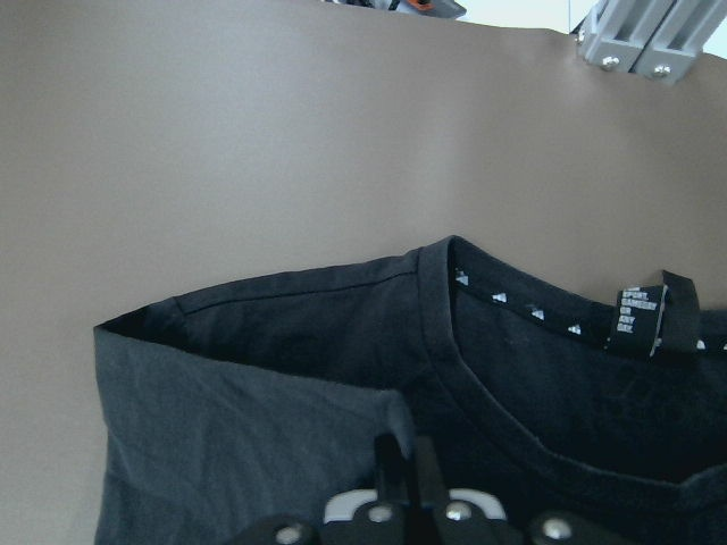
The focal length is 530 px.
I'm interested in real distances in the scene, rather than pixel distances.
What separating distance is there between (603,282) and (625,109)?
0.121 meters

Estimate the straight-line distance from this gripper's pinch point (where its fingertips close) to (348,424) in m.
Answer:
0.039

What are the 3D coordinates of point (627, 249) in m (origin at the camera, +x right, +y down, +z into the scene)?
(0.146, -0.013, 0.296)

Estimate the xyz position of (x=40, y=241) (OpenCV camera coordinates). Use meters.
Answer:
(-0.176, -0.016, 0.280)

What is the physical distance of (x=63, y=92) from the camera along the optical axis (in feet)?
1.048

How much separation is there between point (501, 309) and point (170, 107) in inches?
8.98

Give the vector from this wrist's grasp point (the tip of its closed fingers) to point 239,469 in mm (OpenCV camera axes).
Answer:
(-66, 25, 61)

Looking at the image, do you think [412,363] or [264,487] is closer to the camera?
[264,487]

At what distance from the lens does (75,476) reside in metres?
0.236

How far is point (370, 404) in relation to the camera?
0.613 ft

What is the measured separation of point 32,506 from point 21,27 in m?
0.294

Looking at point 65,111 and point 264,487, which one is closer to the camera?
point 264,487

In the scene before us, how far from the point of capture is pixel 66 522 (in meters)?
0.229

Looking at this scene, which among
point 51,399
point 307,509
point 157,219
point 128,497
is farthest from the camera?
point 157,219

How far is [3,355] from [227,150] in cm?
15.7

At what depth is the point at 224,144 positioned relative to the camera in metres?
0.310

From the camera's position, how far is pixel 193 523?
22.1cm

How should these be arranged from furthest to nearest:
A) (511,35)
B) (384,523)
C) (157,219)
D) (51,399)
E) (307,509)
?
(511,35)
(157,219)
(51,399)
(307,509)
(384,523)

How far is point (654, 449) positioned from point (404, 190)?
18.3 cm

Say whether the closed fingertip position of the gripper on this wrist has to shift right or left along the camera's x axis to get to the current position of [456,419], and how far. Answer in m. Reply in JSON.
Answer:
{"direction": "right", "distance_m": 0.030}

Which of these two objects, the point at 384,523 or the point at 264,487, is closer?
the point at 384,523

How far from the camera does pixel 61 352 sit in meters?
0.258

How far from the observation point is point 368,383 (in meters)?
0.255

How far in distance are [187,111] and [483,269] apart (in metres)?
0.199

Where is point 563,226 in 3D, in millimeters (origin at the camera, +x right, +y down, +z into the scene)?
(111, -26, 299)

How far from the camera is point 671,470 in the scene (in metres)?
0.244

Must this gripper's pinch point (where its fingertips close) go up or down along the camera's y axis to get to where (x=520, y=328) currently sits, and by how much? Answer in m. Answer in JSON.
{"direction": "up", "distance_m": 0.029}
